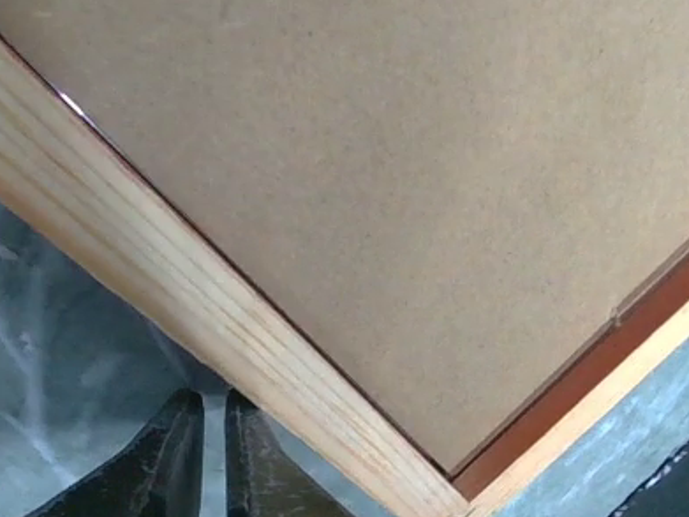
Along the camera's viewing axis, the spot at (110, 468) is 3.7 inches out.
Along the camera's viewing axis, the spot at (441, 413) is 7.0 inches out.
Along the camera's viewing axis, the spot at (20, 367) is 4.8 inches out.
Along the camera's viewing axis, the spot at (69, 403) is 5.2 inches out.
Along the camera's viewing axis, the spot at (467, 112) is 5.5 inches out.
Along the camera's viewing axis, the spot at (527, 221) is 6.4 inches out.
